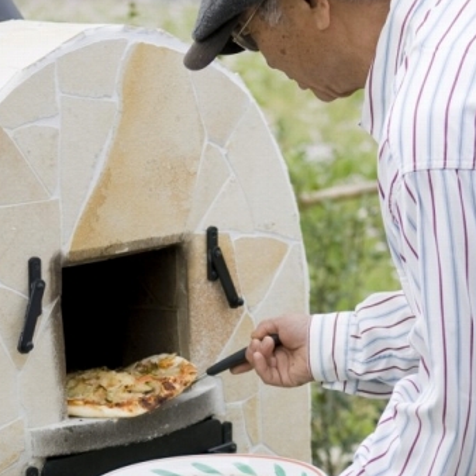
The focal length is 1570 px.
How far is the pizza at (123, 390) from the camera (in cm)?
304.3
